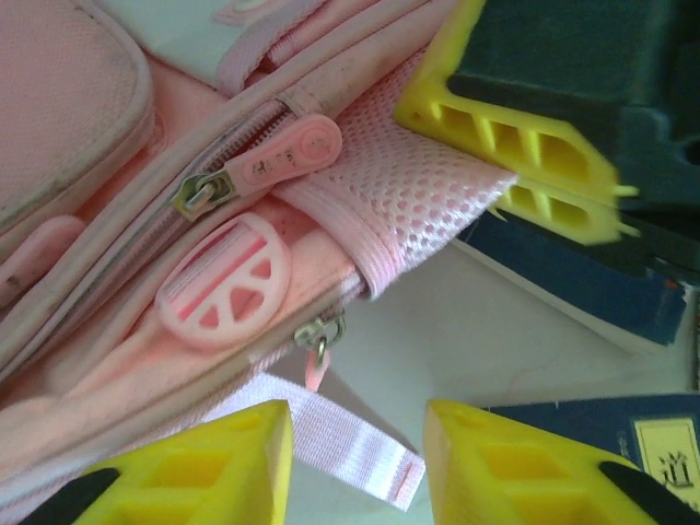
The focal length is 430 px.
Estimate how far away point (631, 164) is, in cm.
6.9
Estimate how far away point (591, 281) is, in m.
0.244
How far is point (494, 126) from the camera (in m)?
0.087
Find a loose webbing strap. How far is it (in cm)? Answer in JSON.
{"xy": [328, 443], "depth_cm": 21.1}
